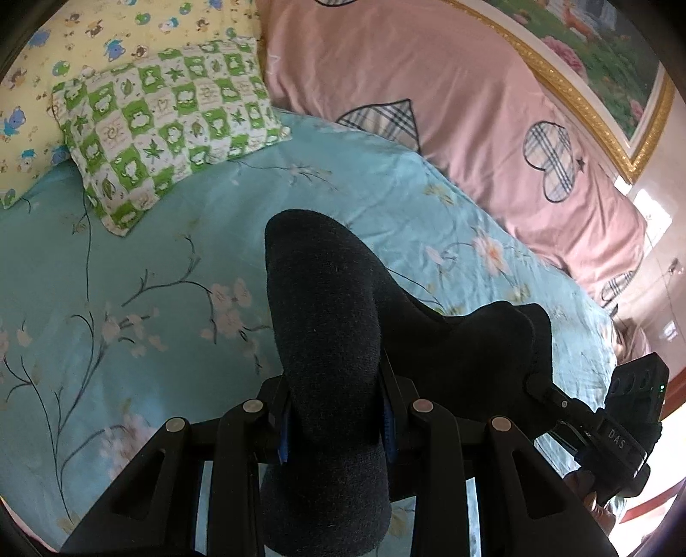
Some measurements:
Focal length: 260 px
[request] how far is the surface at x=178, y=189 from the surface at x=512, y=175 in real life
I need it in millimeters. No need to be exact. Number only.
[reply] 596
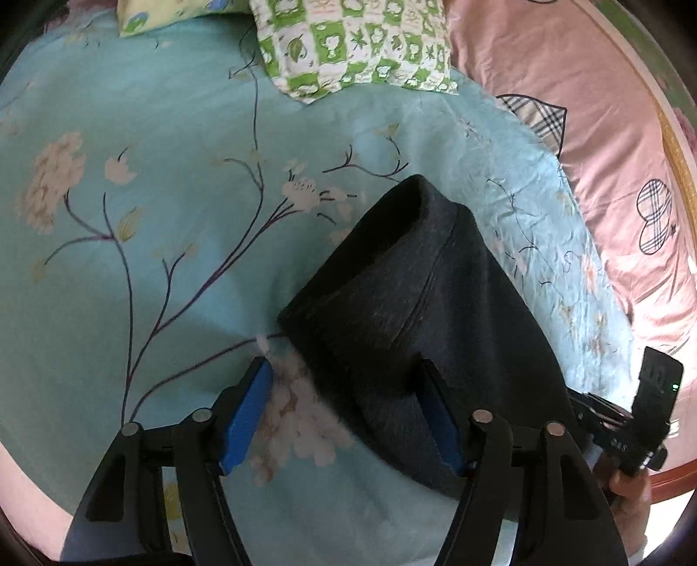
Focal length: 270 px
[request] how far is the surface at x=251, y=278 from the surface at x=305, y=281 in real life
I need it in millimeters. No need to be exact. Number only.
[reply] 27
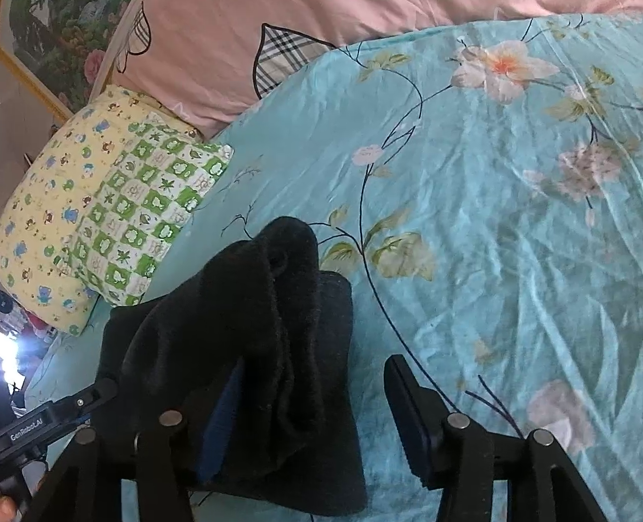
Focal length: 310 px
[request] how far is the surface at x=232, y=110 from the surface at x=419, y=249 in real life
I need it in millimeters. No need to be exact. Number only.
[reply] 486
